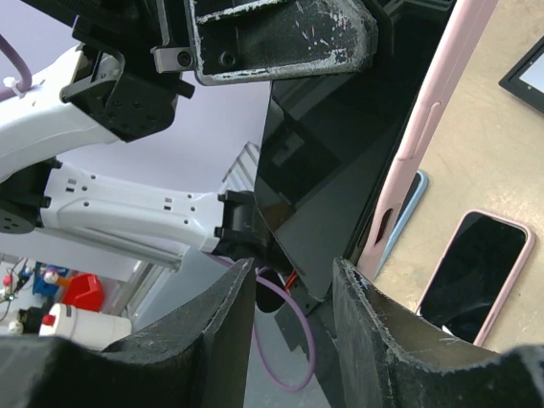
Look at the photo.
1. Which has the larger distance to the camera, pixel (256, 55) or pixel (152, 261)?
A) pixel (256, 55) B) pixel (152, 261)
B) pixel (152, 261)
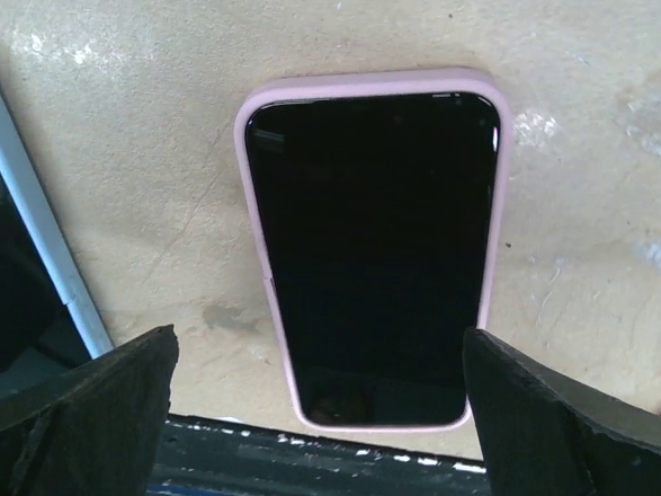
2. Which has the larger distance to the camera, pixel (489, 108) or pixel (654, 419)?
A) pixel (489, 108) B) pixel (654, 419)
A) pixel (489, 108)
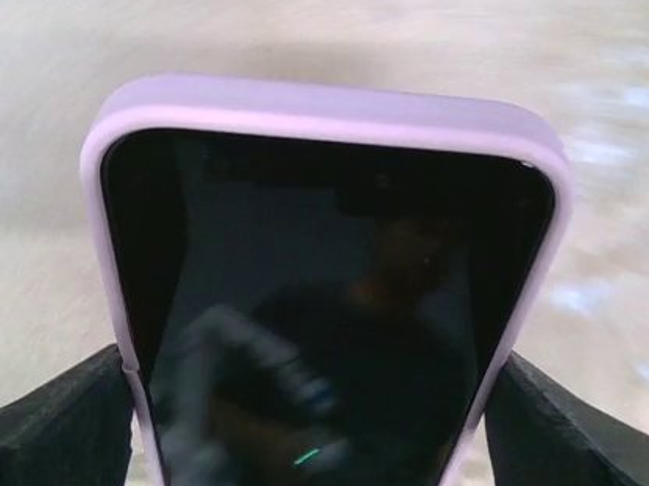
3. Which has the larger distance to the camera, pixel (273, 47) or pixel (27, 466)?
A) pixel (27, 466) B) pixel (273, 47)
B) pixel (273, 47)
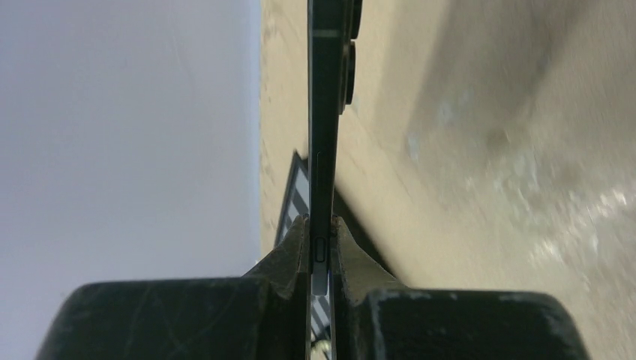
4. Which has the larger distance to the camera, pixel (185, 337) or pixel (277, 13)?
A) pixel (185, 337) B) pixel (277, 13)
B) pixel (277, 13)
